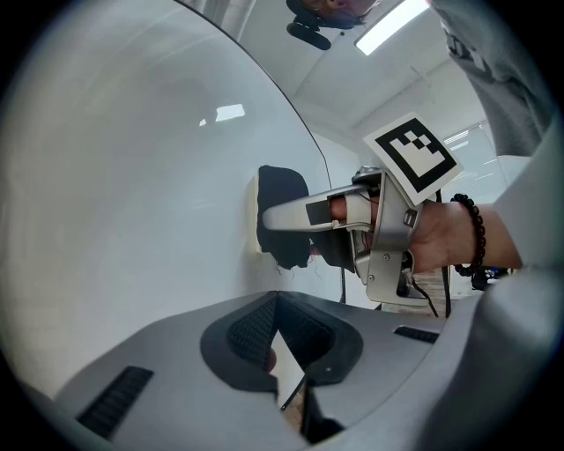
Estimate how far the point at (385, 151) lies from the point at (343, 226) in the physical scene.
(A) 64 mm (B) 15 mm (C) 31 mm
(A)

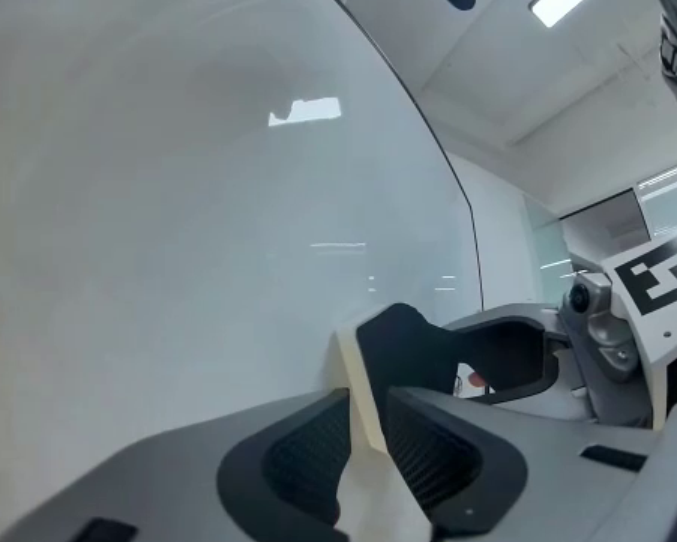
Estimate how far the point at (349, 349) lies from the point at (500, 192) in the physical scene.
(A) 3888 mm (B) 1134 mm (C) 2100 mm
(C)

